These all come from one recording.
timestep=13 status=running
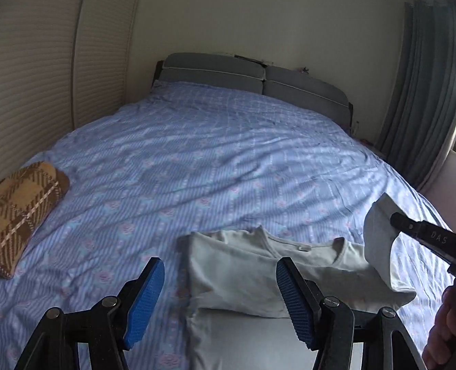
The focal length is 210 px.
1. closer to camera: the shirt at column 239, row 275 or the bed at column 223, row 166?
the shirt
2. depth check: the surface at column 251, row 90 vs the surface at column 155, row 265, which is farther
the surface at column 251, row 90
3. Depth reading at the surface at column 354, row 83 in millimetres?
roughly 1824 mm
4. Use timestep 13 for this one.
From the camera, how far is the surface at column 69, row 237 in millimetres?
roughly 251 mm
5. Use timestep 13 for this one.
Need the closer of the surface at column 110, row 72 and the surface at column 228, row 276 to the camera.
the surface at column 228, row 276
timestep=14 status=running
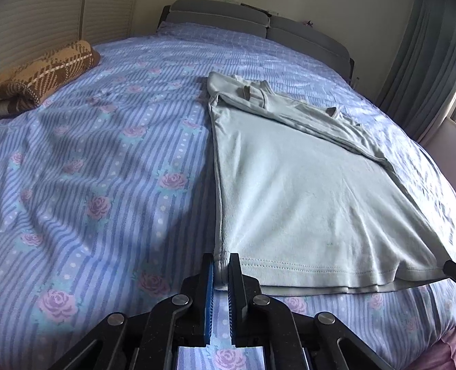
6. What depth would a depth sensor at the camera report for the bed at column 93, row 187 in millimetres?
roughly 144 mm
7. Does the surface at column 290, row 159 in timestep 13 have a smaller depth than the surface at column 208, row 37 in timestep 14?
yes
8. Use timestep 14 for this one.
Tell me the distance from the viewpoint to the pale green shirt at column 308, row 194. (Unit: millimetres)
roughly 204 mm
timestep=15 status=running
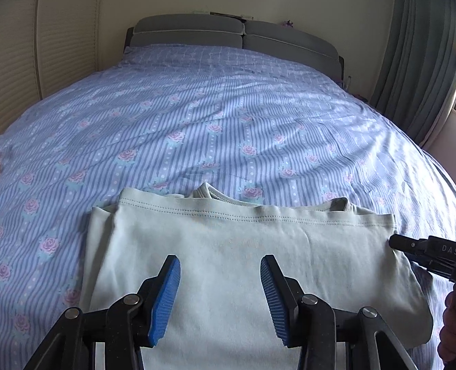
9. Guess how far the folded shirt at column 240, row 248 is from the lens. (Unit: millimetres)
roughly 174 mm
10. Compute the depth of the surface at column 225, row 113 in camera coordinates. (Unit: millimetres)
roughly 384 mm
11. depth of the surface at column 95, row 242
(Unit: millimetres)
roughly 151 mm
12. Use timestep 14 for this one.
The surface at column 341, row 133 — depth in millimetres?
roughly 324 mm
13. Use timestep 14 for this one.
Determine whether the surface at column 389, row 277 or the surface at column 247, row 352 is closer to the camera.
the surface at column 247, row 352
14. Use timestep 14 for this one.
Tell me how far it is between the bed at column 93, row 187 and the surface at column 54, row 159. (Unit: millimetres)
roughly 78 mm
